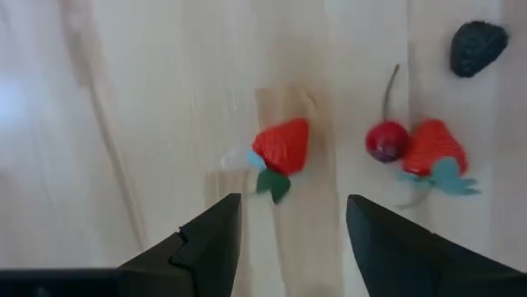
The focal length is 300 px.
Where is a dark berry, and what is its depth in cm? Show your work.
Pixel: (478, 48)
Opposite edges: (458, 30), (491, 63)
Apparent span = sqrt((491 - 458)^2 + (63 - 30)^2) = 47 px
Real span: about 2.4 cm
Depth = focal length * real span / apparent span = 300 * 2.4 / 47 = 15.3 cm
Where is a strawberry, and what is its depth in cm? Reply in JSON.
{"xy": [282, 147], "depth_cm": 16.5}
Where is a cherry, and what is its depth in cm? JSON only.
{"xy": [387, 139], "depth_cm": 16.7}
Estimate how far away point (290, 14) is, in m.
0.171
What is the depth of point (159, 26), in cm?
17.9
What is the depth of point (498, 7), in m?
0.157
